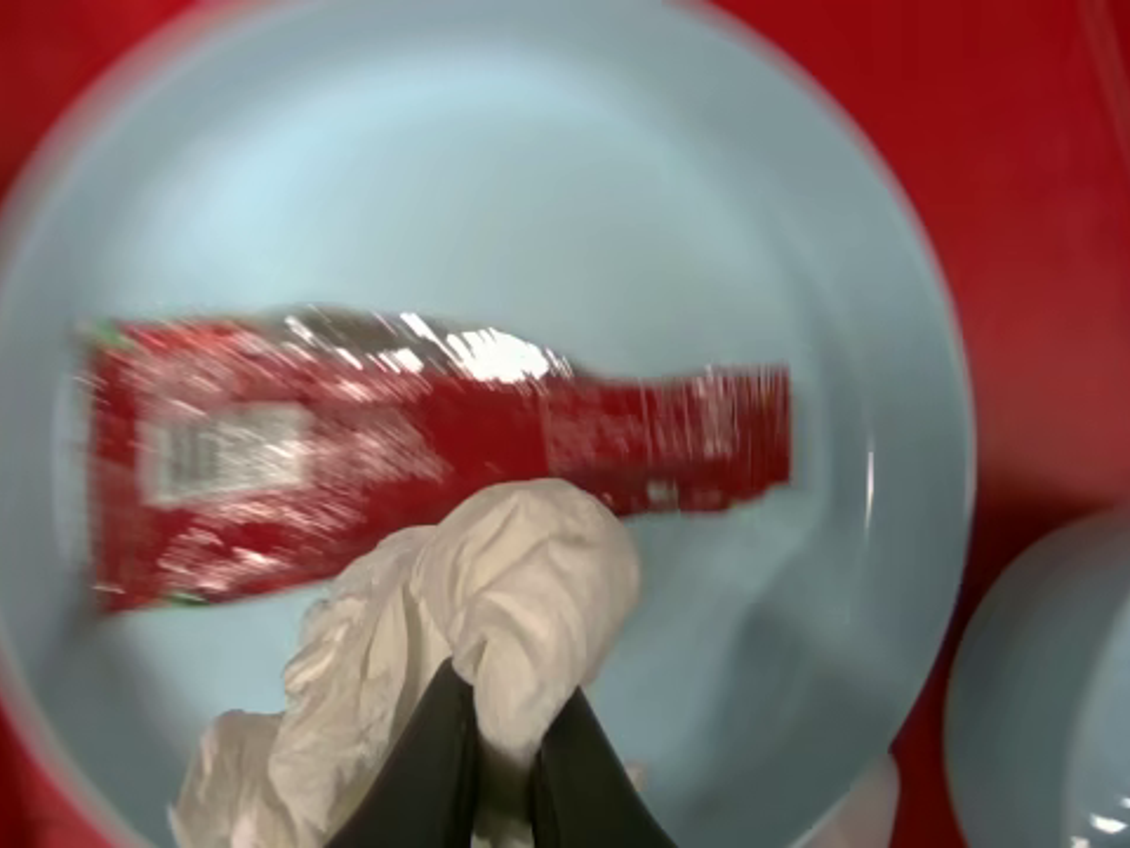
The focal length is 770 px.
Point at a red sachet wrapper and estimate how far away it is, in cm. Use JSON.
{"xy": [417, 448], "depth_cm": 14.9}
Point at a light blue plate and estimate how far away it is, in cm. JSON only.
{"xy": [702, 236], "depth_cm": 15.3}
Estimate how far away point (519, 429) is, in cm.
15.1
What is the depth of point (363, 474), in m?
0.148
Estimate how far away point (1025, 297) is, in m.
0.164
